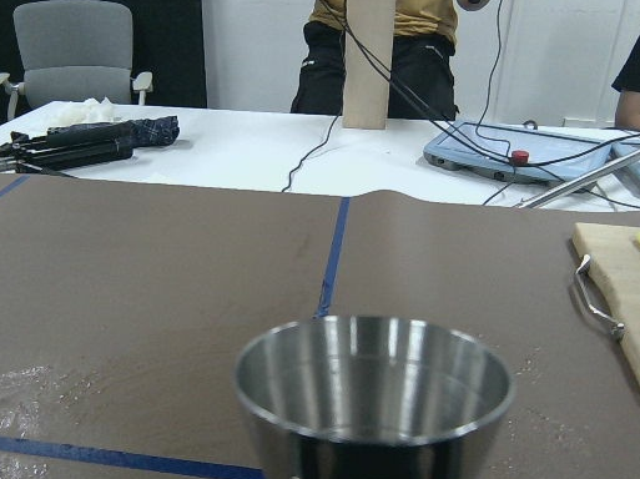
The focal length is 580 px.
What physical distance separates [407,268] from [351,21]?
77.5 centimetres

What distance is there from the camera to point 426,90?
56.73 inches

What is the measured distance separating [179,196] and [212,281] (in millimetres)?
193

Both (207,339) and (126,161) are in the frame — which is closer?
(207,339)

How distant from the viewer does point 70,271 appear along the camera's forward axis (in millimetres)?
522

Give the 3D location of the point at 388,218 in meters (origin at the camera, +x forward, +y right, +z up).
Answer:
(0.630, 0.074, 0.022)

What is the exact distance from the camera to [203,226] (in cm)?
60.5

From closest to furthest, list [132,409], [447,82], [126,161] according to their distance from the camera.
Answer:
1. [132,409]
2. [126,161]
3. [447,82]

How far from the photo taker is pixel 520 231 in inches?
24.01

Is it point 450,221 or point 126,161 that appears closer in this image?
point 450,221

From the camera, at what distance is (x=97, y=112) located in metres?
1.228

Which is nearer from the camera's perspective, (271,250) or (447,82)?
(271,250)

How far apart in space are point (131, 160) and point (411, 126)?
59.1 cm

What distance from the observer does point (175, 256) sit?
21.71 inches

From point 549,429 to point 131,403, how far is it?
0.880ft

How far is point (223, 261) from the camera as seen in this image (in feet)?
1.785

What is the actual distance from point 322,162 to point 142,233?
1.735ft

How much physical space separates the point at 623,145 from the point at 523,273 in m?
0.688

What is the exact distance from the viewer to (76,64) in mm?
2234

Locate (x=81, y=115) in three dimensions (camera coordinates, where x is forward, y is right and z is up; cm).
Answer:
(121.8, -50.4, 26.3)

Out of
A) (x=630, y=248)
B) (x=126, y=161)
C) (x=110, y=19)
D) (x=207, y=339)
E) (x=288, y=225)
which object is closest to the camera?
(x=207, y=339)

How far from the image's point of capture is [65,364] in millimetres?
411

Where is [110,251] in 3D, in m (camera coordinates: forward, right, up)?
(0.556, -0.202, -0.011)
